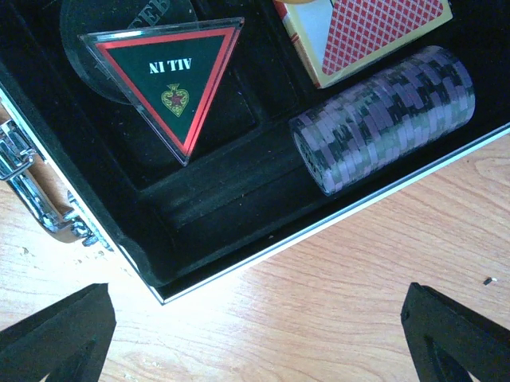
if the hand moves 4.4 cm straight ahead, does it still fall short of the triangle yep
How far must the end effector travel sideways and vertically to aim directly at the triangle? 4.2 cm left, then 6.0 cm up
